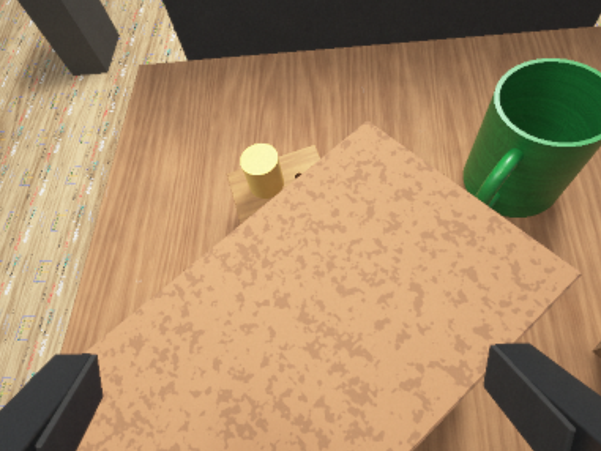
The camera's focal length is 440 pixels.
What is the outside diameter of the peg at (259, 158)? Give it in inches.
1.0
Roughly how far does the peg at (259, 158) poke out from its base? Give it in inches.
1.2
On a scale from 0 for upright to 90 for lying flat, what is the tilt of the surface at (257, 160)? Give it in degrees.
90
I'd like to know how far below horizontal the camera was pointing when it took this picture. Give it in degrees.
62
